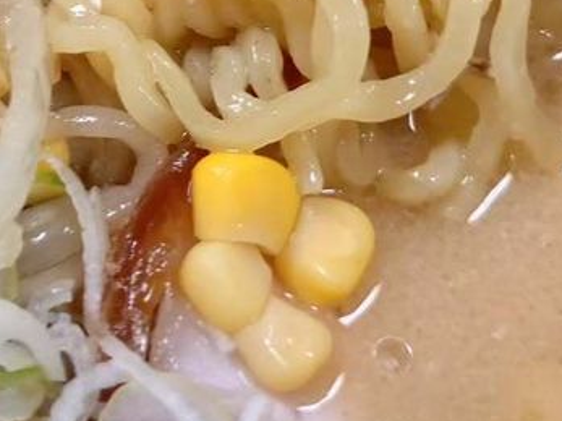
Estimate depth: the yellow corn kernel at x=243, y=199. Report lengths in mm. 196 mm
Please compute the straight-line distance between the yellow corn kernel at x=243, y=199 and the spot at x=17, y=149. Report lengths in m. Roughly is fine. 0.02 m
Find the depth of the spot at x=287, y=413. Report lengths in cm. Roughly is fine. 20 cm
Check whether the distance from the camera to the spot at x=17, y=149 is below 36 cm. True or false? True
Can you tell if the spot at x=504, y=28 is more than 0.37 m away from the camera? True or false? False
